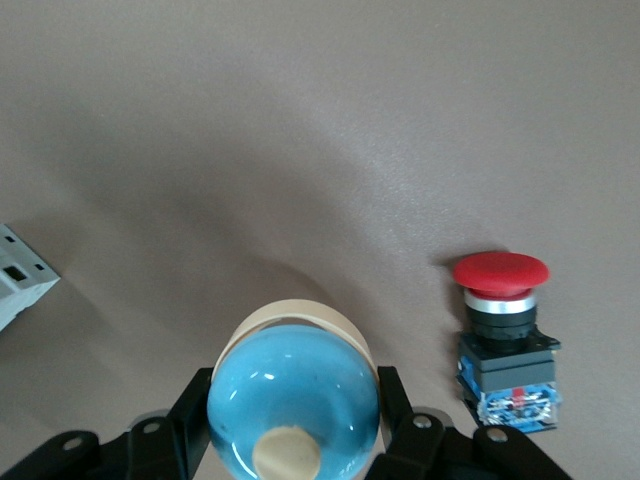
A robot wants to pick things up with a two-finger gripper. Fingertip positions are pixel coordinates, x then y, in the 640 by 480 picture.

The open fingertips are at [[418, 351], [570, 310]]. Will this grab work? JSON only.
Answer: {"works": true}

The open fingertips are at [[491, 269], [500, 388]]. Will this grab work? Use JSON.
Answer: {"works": false, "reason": "too_narrow"}

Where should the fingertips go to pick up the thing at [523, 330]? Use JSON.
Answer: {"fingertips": [[433, 339], [559, 322]]}

